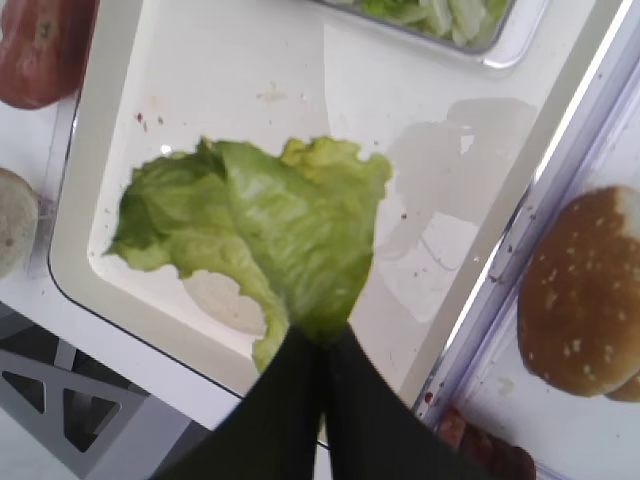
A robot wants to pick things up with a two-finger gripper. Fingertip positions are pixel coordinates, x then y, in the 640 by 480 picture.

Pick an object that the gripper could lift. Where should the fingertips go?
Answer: [[469, 220], [524, 244]]

